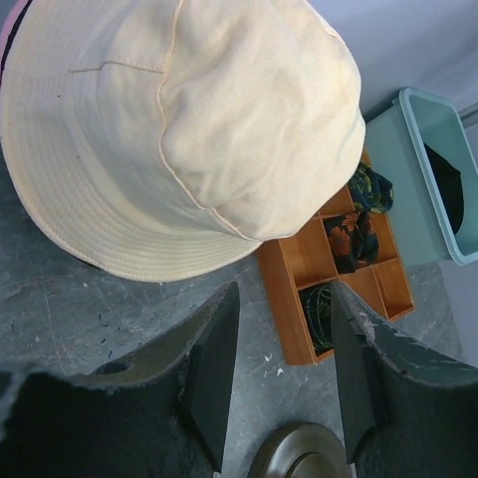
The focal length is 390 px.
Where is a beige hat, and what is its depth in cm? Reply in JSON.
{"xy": [178, 133], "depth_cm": 19.1}
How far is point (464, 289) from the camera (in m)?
0.831
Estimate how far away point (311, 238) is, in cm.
54.3
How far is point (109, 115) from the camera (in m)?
0.202
